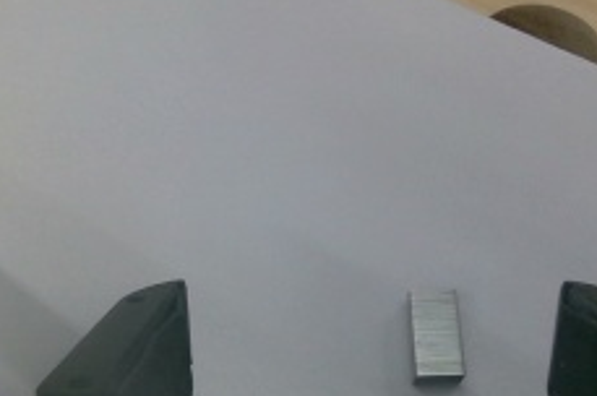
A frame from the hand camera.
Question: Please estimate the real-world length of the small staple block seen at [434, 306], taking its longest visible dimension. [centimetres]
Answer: 2.4

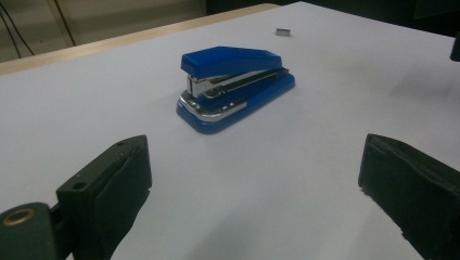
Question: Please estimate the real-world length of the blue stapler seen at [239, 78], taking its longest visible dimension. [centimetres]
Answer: 10.8

